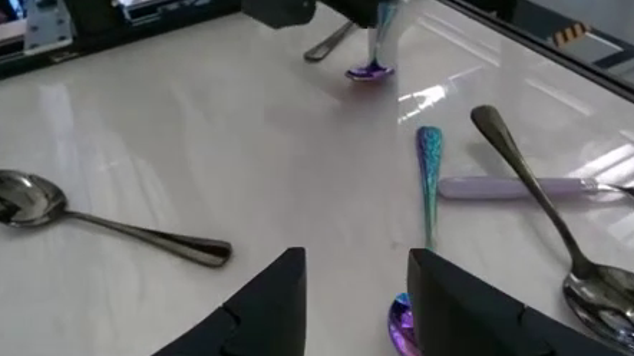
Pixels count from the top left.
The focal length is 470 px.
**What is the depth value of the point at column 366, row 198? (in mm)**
~319 millimetres

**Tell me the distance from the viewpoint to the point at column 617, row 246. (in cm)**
~27.2 centimetres

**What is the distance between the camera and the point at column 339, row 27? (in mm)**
~537 millimetres

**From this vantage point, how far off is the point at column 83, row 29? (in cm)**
~51.8 centimetres

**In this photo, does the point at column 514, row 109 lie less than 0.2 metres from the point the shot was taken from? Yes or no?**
No

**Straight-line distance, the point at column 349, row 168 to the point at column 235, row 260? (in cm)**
~11.1 centimetres

